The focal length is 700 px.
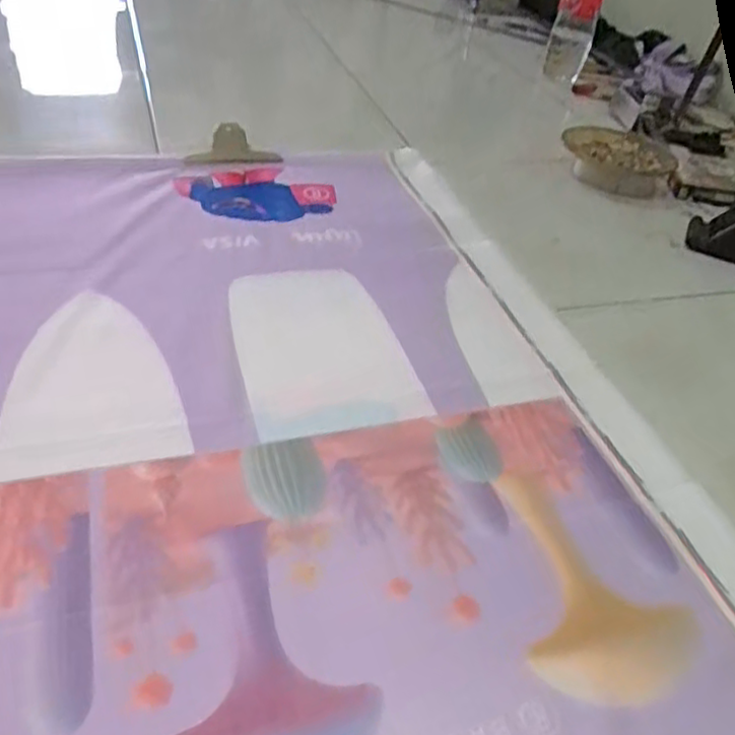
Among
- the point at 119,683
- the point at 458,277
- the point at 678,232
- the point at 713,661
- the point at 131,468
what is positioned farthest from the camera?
the point at 678,232

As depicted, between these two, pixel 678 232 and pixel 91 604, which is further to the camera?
pixel 678 232

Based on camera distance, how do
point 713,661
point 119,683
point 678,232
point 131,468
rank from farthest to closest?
point 678,232, point 131,468, point 713,661, point 119,683

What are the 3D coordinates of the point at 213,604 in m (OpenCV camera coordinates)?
(-0.107, 0.164, 0.483)

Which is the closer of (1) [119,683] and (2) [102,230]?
(1) [119,683]

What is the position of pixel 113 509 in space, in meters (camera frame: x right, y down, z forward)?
(-0.191, 0.106, 0.524)

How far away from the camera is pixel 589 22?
1.36m

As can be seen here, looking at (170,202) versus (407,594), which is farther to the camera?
(170,202)

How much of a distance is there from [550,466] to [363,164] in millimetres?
606

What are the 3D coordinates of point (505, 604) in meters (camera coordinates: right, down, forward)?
(0.099, 0.171, 0.501)

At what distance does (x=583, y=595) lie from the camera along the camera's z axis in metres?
0.51

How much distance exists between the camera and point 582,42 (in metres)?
1.40

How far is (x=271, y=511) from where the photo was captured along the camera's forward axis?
1.786 ft

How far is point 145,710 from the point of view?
0.42 metres

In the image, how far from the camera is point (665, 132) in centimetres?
128.2

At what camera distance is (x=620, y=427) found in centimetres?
65.5

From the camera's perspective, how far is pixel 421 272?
33.09 inches

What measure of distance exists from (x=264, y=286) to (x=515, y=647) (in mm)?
441

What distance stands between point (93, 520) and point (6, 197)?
0.50 metres

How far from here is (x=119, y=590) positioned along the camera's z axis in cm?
47.9

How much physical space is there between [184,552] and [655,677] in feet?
1.11

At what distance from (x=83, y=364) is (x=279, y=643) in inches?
13.08

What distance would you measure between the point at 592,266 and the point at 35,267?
27.41 inches
